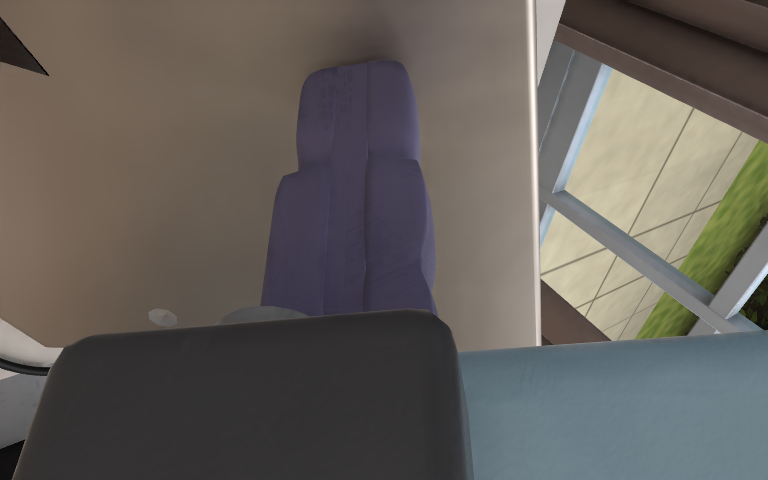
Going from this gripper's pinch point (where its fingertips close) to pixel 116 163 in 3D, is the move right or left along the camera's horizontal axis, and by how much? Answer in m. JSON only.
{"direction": "left", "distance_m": 0.069}

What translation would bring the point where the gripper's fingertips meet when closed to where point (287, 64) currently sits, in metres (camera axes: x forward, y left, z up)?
(-0.001, 0.016, 0.006)

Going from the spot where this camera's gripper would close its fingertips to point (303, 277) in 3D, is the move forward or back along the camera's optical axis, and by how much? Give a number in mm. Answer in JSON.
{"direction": "back", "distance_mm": 33}

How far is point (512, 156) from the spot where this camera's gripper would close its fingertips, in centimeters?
3.7

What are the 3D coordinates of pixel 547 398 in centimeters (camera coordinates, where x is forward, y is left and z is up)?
(5.4, -1.6, -1.6)

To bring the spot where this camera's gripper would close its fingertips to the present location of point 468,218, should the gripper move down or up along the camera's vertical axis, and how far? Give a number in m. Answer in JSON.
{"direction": "down", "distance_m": 0.025}

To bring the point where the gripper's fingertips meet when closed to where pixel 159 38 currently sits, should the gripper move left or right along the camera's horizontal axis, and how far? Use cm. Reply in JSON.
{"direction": "left", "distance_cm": 4.3}

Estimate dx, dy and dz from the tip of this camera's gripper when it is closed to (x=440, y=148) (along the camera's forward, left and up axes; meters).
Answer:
(0.013, -0.017, -0.010)

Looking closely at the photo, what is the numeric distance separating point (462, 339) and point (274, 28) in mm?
134

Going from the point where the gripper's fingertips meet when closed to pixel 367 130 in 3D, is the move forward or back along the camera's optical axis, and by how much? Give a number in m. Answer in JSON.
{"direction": "back", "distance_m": 0.017}

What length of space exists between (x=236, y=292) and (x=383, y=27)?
123mm

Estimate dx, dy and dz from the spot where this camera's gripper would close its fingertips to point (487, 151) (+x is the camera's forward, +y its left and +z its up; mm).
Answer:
(11, -28, -10)

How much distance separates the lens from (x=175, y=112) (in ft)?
0.424

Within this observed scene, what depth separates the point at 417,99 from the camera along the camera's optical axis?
0.117 metres

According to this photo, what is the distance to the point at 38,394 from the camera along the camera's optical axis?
912mm

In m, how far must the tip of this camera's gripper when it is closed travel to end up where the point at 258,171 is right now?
0.042

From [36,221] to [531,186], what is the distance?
0.155m

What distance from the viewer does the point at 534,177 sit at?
131 millimetres

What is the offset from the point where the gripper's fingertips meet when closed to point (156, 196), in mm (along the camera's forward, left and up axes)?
(42, 62, -18)

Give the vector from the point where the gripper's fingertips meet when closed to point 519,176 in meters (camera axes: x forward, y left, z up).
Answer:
(0.016, -0.036, -0.016)
